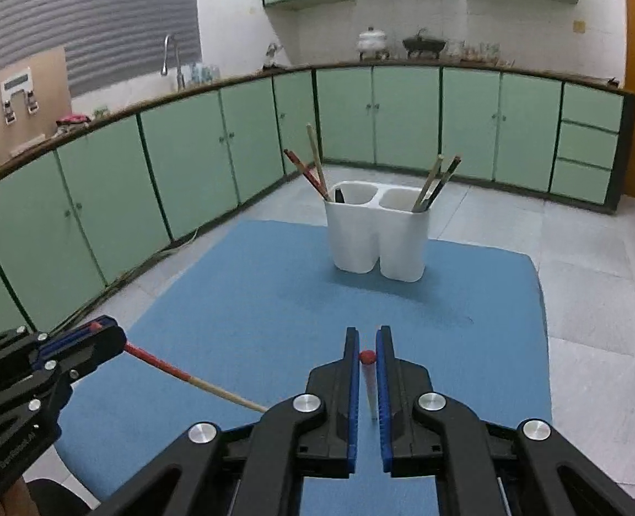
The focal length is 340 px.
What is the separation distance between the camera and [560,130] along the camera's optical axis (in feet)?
4.719

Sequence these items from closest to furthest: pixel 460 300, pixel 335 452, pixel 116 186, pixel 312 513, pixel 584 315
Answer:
pixel 335 452
pixel 312 513
pixel 460 300
pixel 584 315
pixel 116 186

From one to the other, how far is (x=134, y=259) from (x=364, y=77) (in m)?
1.759

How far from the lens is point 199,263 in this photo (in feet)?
1.994

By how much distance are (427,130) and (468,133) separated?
27.2 cm

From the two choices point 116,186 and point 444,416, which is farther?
point 116,186

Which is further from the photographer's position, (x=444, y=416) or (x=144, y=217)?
(x=144, y=217)

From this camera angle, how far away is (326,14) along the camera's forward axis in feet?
7.727

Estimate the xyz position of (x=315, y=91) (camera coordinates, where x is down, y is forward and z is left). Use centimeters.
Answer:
(-120.7, 225.9, 4.8)

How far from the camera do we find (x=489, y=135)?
172.6cm

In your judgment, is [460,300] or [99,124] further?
[99,124]

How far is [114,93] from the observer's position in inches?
62.25

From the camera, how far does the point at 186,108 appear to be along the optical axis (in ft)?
4.906

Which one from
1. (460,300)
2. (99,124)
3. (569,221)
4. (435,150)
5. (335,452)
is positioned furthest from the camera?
(435,150)

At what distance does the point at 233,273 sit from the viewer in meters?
0.566

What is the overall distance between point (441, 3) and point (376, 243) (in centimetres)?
238.5

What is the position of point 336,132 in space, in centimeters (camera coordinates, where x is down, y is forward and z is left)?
(-91.4, 234.8, -12.2)

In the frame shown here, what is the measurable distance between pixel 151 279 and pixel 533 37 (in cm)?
273.7

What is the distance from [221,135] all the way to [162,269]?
2.550 ft

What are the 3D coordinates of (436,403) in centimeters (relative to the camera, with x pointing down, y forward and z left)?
(3.7, 7.6, -2.9)

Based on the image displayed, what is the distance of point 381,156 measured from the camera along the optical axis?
7.383 ft

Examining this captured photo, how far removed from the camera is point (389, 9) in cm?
205.9

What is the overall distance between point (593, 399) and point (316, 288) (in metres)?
0.885
